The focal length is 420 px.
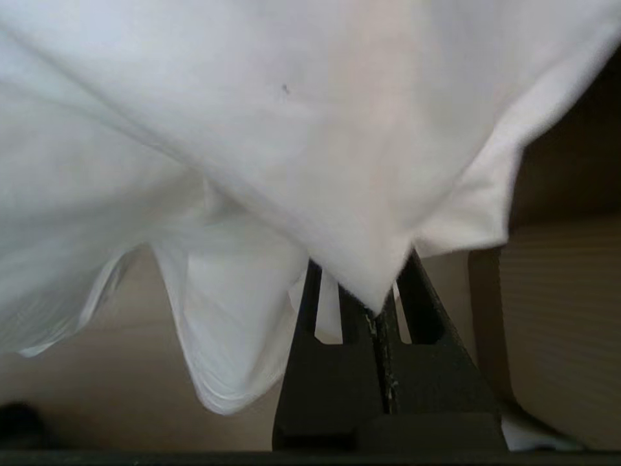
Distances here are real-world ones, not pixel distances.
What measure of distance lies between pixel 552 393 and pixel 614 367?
0.09 m

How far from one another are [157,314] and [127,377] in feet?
0.30

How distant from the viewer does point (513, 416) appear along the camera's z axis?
539mm

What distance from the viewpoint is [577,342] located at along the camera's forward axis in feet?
1.34

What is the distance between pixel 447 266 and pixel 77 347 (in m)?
0.54

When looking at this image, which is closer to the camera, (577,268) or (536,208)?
(577,268)

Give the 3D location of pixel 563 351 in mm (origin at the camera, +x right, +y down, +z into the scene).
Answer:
(266, 124, 426)

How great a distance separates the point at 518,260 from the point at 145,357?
1.655 ft

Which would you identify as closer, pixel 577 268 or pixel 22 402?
pixel 577 268

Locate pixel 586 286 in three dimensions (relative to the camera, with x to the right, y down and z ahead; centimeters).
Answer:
(27.0, 5.2, 39.7)

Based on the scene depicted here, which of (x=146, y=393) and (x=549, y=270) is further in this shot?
(x=146, y=393)

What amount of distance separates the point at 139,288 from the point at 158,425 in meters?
0.19

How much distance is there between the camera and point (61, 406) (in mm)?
575

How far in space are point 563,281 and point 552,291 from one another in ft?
0.07

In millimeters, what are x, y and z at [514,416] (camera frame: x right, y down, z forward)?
(269, 242, 539)

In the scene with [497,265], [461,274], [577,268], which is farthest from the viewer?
[461,274]

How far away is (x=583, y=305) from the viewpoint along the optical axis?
40.0 cm

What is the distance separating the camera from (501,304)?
1.751 feet

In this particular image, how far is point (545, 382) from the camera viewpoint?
0.46 meters

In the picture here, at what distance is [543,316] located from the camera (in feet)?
1.49

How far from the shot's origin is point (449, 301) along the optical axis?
0.63m

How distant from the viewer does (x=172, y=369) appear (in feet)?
1.92

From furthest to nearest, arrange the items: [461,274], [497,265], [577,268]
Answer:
[461,274]
[497,265]
[577,268]
